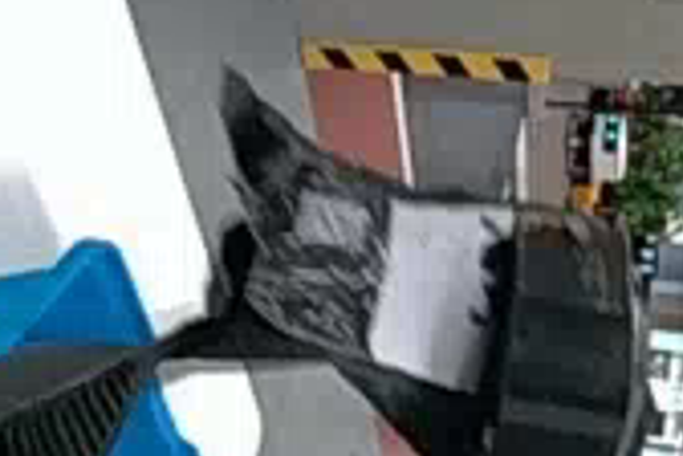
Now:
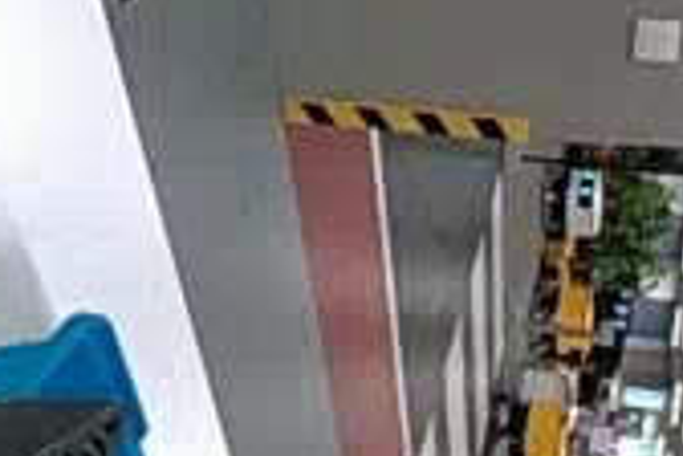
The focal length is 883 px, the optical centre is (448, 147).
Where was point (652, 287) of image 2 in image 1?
[678, 230]
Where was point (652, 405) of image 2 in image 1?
[678, 348]
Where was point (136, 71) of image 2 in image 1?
[153, 16]
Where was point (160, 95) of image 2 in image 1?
[179, 41]
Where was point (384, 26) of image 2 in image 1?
out of view
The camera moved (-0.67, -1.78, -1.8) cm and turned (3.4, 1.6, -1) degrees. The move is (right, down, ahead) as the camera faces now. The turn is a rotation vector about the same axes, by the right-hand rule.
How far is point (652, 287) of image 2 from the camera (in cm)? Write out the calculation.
In image 1: (678, 230)
Lens distortion: small
With the camera's turn undone = (678, 230) rotated by (-3.4, -1.6, 1) degrees = (652, 286)
Shift in y = 286 - 287 = -1 px, too small to triangulate
Depth ≈ 1027.7 cm
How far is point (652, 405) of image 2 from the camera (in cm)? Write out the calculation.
In image 1: (678, 348)
Lens distortion: small
With the camera's turn undone = (678, 348) rotated by (-3.4, -1.6, 1) degrees = (651, 406)
Shift in x = 651 - 652 = -1 px, too small to triangulate
Depth ≈ 924.4 cm
